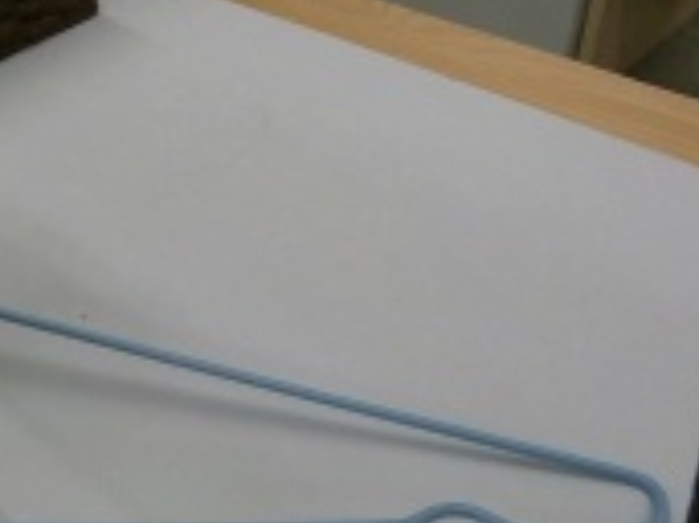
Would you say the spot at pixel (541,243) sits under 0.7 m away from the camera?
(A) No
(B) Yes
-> B
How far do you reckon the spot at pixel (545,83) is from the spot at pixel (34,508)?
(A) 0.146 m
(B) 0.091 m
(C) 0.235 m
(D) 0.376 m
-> D
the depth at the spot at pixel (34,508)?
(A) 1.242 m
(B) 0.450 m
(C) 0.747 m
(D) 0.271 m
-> D
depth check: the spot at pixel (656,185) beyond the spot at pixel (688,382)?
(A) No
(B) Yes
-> B
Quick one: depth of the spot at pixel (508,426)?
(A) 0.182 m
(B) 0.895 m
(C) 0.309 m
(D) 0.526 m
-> C
